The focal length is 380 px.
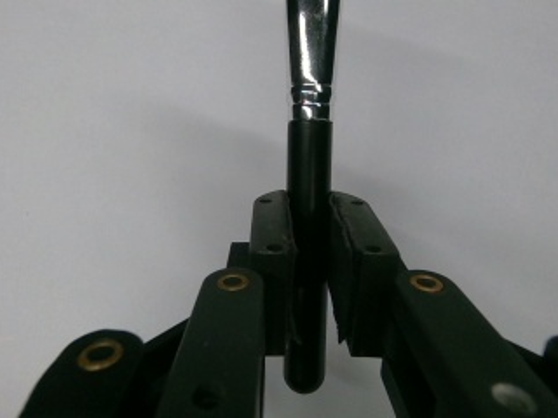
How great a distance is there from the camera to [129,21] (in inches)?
8.20

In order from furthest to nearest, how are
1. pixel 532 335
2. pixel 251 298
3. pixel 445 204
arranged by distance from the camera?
pixel 445 204, pixel 532 335, pixel 251 298

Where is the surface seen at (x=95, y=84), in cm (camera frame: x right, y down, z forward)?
(-9.4, -6.4, 19.1)

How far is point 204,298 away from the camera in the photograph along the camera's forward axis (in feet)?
0.214

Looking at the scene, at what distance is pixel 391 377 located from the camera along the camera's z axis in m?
0.073

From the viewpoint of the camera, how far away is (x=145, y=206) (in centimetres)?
16.1

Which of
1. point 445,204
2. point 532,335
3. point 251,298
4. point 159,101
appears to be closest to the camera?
point 251,298

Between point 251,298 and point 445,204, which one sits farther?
point 445,204

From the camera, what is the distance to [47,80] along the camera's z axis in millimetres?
194

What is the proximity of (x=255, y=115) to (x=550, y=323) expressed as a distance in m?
0.143

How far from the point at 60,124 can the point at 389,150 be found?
15.7 centimetres

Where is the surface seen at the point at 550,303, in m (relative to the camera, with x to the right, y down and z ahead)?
(0.098, 0.034, 0.137)

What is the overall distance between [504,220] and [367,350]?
105mm

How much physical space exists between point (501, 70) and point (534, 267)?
96mm

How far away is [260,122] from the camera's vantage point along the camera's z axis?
0.176 m

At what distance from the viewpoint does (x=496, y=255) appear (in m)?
0.145

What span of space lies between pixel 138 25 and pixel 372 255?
7.85 inches

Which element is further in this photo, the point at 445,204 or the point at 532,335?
the point at 445,204

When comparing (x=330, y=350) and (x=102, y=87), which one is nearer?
(x=330, y=350)

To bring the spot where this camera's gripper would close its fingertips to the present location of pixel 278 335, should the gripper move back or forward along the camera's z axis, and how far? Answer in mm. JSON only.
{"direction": "back", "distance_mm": 38}

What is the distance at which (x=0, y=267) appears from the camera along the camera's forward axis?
0.504ft

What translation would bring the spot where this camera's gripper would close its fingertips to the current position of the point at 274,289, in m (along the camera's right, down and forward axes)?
(-0.008, 0.007, -0.039)

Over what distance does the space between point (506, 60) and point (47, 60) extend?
23.4cm

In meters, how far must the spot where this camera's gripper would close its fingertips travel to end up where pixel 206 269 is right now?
0.053

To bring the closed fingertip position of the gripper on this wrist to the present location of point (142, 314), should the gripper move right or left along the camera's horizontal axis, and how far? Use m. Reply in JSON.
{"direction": "left", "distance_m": 0.060}

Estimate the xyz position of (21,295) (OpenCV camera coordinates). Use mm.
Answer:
(-103, 35, 149)

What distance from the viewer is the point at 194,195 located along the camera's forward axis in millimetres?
162
